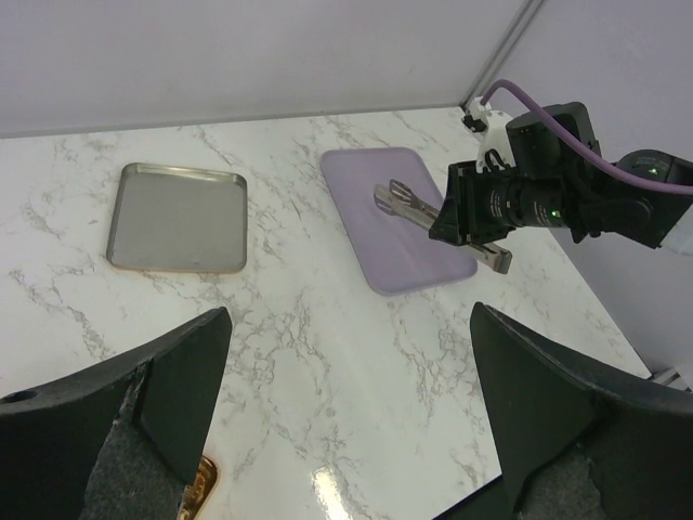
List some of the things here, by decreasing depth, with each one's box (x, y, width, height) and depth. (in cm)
purple tray: [321, 147, 157, 149], 72.1 cm
gray metal tray: [106, 164, 141, 109], 62.7 cm

